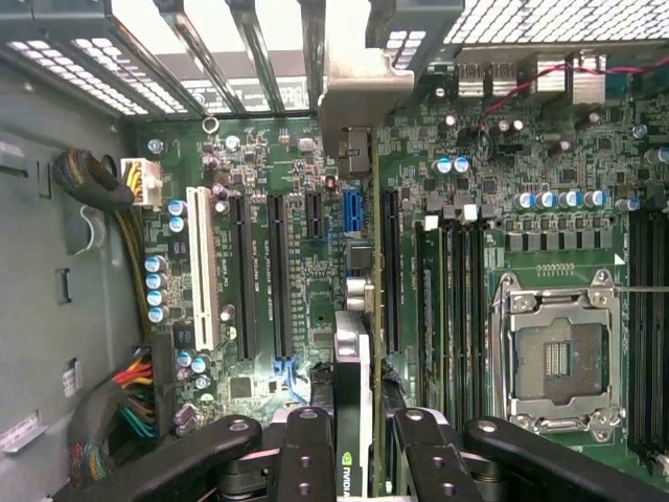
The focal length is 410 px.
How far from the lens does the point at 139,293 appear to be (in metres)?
0.223

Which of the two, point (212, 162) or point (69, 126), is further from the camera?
point (212, 162)

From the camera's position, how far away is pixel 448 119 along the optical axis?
21.6 cm

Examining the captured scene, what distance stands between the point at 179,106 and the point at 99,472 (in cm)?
16.6

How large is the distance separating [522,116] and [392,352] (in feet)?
0.493

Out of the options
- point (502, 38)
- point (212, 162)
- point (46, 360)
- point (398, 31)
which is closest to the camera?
point (398, 31)

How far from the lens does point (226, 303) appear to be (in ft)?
0.751

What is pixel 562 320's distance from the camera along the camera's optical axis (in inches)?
9.18

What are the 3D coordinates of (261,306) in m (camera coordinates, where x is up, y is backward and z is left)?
(-0.029, -0.230, 0.040)

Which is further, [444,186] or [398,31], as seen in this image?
[444,186]

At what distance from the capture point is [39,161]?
0.513 ft

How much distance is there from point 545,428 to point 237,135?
0.241 m

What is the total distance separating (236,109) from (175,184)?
0.053 meters

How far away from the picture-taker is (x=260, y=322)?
0.230m

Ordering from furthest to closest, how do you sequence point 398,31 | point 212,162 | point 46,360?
point 212,162 > point 46,360 > point 398,31

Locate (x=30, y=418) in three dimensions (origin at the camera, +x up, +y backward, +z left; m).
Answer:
(-0.059, -0.146, 0.109)

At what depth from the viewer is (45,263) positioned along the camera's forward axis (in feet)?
0.519

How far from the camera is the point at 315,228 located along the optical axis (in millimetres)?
220

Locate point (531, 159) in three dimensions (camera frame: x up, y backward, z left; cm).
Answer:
(5.4, -23.0, -11.1)

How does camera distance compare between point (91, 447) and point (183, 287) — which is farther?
point (183, 287)

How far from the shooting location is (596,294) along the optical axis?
0.232 m

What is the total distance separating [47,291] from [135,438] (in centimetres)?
8.7

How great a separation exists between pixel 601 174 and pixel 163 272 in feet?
0.827
